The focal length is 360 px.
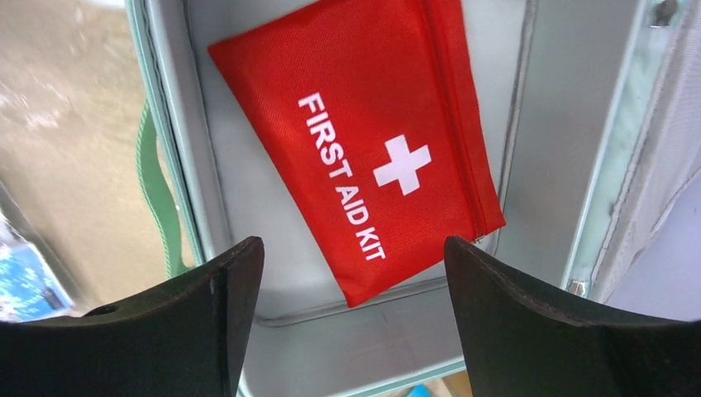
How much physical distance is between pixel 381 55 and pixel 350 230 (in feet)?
0.341

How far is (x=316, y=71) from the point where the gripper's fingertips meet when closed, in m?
0.095

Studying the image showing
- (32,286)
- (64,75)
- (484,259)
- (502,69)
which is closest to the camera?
(484,259)

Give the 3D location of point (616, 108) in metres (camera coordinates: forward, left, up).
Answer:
(0.192, -0.140, 0.052)

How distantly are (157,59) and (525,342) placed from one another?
0.448 feet

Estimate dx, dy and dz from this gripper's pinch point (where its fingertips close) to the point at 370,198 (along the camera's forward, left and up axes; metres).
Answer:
(0.072, -0.010, 0.019)

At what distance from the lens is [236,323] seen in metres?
0.115

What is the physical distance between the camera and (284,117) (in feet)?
0.628

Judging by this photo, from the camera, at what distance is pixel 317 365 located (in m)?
0.239

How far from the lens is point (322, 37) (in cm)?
18.3

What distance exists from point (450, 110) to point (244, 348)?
0.169 metres

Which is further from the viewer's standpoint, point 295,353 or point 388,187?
point 295,353

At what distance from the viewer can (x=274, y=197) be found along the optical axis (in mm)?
236

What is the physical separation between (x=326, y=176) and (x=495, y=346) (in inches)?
5.38

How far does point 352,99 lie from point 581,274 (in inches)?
7.51

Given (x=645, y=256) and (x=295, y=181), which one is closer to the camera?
(x=295, y=181)

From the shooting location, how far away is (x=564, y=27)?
0.208 m

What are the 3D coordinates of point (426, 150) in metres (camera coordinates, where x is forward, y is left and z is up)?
(0.220, -0.042, 0.033)

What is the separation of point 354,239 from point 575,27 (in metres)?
0.178

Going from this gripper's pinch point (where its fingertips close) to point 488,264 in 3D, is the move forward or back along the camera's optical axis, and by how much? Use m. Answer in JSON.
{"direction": "back", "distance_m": 0.043}

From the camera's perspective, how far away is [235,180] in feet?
0.737

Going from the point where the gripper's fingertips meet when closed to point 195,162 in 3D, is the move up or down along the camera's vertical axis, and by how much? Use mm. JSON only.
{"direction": "up", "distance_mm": 32}

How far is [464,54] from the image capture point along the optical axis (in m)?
0.206

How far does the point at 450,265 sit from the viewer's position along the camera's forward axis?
0.141m

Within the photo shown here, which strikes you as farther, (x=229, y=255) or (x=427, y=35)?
(x=427, y=35)

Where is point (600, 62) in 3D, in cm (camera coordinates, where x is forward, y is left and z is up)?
(19.2, -13.1, 7.7)

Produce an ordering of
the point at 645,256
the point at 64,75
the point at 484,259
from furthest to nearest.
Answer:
the point at 645,256, the point at 64,75, the point at 484,259
